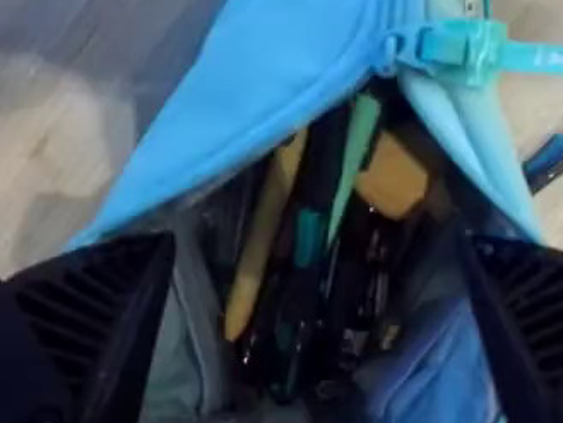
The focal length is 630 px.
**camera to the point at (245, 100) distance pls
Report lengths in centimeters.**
19.0

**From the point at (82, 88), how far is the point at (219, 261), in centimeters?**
8.5

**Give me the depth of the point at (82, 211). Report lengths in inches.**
10.2

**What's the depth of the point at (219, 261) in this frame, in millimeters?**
237

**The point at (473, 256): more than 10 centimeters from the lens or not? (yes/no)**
Yes

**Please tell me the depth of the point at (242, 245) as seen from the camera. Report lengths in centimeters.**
23.8

